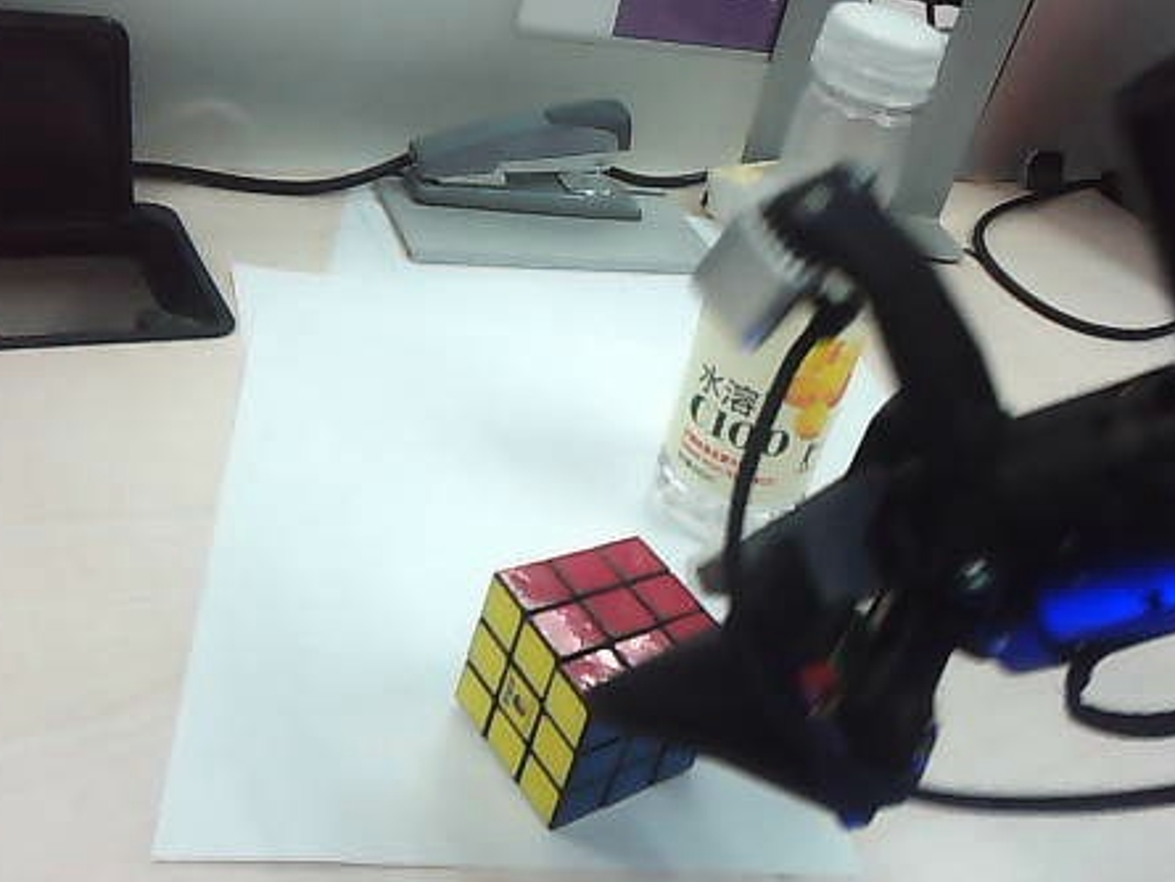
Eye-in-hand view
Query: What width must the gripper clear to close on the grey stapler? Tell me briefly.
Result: The grey stapler has a width of 5.1 centimetres.
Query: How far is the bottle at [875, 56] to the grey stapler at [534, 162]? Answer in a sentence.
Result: As the crow flies, the bottle at [875, 56] to the grey stapler at [534, 162] is 31.4 centimetres.
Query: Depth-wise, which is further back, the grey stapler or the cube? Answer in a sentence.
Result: From the camera's viewpoint, the farther of the grey stapler and the cube is the grey stapler.
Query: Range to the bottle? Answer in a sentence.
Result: The range from the camera to the bottle is 38.3 centimetres.
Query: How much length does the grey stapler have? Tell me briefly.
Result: Physically, the grey stapler is about 11.1 centimetres in length.
